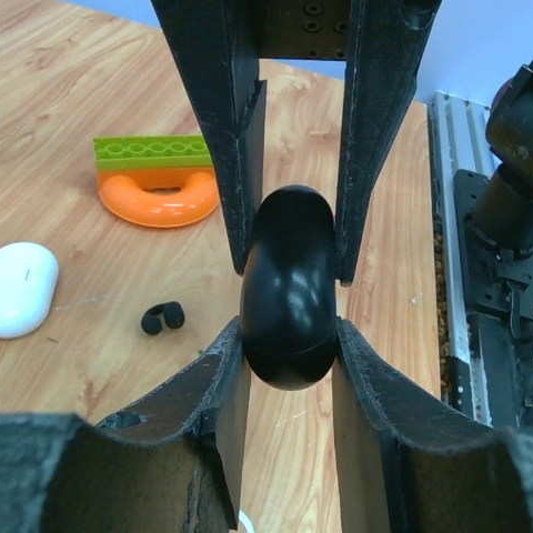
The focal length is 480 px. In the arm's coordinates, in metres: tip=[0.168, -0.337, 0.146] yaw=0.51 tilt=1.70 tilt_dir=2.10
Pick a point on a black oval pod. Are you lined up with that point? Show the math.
Black oval pod: at (288, 289)
Spot straight below the gripper: (294, 327)
Gap right in the image ≈ -0.006 m
Gap up in the image ≈ -0.014 m (measured in the arm's xy plane; from this camera angle, the point appears above the landing spot)
Image right, in the arm's axes = (cos(yaw), sin(yaw)) = (cos(0.51), sin(0.51)) = (0.873, 0.488)
Image up, in the arm's axes = (-sin(yaw), cos(yaw)) = (-0.488, 0.873)
Move = gap right · image right + gap up · image up = -0.006 · (0.873, 0.488) + (-0.014) · (-0.488, 0.873) = (0.002, -0.015) m
Goal = tip + move = (0.168, -0.337) + (0.002, -0.015) = (0.170, -0.352) m
Length of the move = √(0.002² + (-0.015)²) = 0.015 m
Lined up (within 0.02 m)? 0.015 < 0.02, so yes
